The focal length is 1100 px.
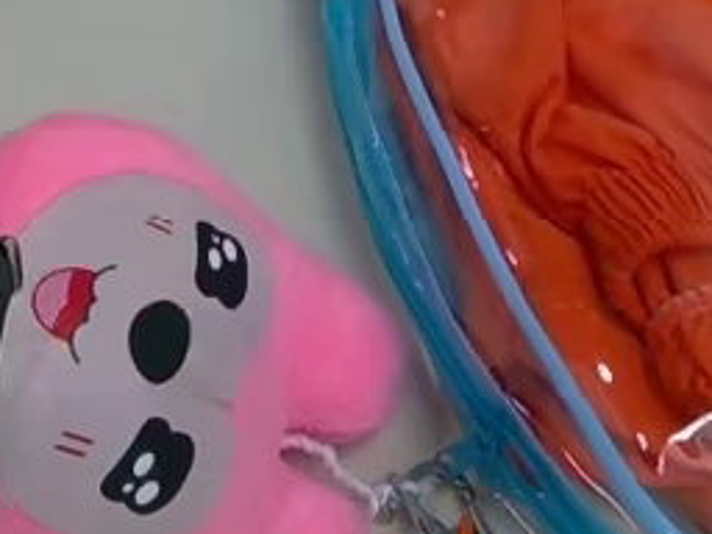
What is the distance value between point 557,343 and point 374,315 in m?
0.037

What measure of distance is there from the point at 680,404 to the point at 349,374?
64mm

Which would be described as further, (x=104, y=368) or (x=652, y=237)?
(x=652, y=237)

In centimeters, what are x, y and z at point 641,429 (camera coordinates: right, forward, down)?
(5.4, 21.1, 3.0)

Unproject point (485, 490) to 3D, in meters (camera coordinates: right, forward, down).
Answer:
(0.026, 0.228, 0.045)

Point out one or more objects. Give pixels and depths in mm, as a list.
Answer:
- small clasp (460, 532): 224 mm

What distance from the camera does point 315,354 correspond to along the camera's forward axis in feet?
0.687

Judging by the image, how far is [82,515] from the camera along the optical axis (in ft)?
0.567

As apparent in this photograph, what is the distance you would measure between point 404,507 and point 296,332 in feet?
0.157

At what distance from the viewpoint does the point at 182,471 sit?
0.182m

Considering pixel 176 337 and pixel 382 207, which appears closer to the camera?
pixel 176 337

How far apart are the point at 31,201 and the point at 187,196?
0.028 metres

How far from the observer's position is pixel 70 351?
176mm

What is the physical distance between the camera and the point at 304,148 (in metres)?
0.286

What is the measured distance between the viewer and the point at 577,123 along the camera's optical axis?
0.251m

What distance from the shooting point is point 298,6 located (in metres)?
0.316

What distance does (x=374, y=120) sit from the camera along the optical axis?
0.826 feet
